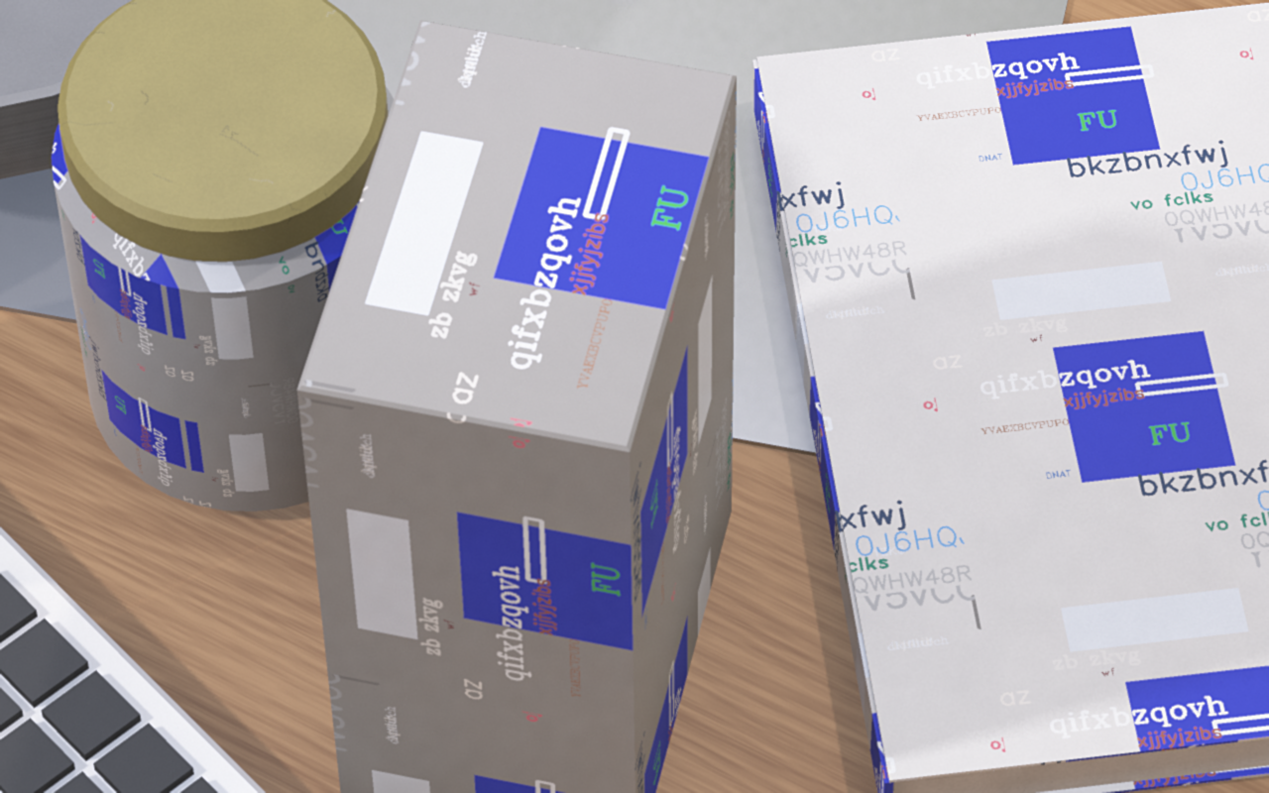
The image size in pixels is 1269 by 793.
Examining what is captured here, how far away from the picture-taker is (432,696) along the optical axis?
3.675 feet

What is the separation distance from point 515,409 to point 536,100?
0.079 m

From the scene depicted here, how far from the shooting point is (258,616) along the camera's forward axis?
3.936 feet

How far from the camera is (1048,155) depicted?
1.252 meters

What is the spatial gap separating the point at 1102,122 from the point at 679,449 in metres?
0.205

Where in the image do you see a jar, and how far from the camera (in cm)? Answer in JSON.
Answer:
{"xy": [211, 228], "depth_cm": 112.4}

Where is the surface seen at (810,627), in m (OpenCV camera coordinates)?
(0.041, 0.054, 1.196)

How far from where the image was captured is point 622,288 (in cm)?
104.8

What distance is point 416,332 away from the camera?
1042 mm

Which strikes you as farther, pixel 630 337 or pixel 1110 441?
pixel 1110 441

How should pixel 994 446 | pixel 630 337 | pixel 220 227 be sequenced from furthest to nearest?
pixel 994 446, pixel 220 227, pixel 630 337

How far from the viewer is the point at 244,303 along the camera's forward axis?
3.743ft

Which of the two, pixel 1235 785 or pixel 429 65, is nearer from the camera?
pixel 429 65

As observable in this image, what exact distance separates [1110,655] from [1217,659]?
2.4 centimetres

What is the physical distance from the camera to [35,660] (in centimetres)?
117.1

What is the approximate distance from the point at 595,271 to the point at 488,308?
0.078 feet

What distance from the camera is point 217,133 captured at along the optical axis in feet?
3.731

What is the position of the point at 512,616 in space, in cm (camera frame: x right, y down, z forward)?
(-2.6, 4.6, 108.6)
